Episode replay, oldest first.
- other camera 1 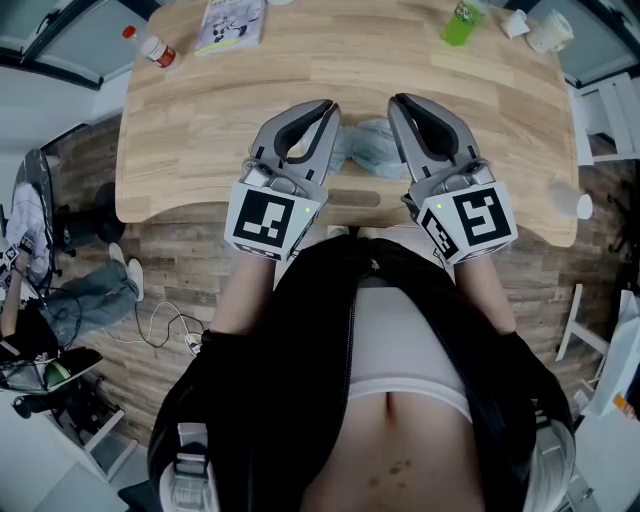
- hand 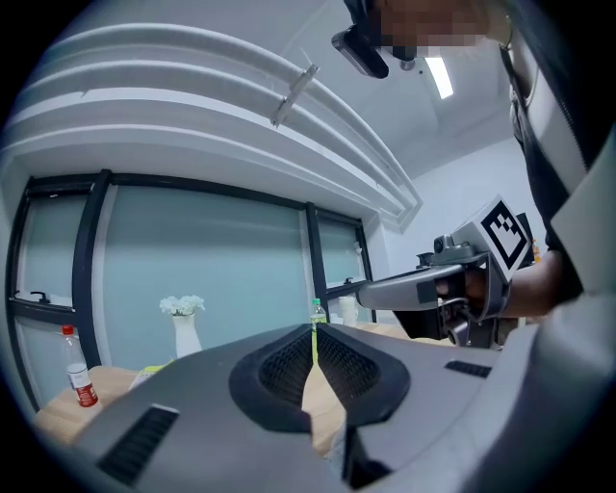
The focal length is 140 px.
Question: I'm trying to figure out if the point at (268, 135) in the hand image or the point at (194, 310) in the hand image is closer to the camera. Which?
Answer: Comparing the point at (268, 135) in the hand image and the point at (194, 310) in the hand image, the smaller distance from the camera belongs to the point at (194, 310) in the hand image.

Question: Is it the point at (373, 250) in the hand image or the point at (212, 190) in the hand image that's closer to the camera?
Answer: Between the point at (373, 250) in the hand image and the point at (212, 190) in the hand image, the one closer to the camera is the point at (212, 190) in the hand image.

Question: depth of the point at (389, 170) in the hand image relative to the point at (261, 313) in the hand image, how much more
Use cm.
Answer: Along the optical axis, the point at (389, 170) in the hand image is offset behind the point at (261, 313) in the hand image by 141.4 centimetres.

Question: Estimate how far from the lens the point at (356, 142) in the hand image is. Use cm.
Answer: The point at (356, 142) in the hand image appears at a camera distance of 182.4 centimetres.

